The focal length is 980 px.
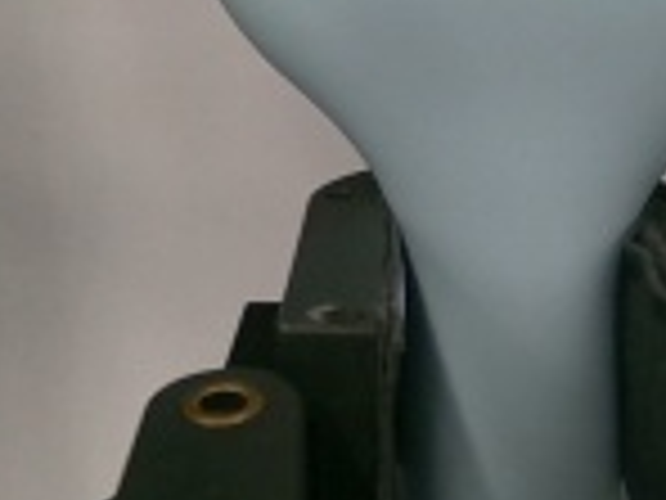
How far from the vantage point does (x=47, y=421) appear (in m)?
0.26

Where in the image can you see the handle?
(501, 376)

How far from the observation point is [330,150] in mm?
314

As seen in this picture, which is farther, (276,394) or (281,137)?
(281,137)

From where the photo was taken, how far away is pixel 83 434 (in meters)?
0.26

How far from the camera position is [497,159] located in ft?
0.25

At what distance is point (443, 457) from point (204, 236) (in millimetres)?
216

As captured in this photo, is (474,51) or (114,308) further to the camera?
(114,308)

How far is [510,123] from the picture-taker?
75mm

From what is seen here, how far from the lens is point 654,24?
72 mm

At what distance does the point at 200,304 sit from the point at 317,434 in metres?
0.21

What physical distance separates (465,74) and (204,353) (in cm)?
20.8

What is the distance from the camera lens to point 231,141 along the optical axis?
31.2cm

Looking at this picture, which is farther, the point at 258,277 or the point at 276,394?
the point at 258,277

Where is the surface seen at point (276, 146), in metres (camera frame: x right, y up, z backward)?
(-0.017, 0.033, -0.313)

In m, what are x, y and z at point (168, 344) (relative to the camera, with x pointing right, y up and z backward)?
(-0.044, -0.025, -0.274)

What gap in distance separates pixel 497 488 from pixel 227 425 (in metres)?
0.03

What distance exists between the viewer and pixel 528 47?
7.3cm
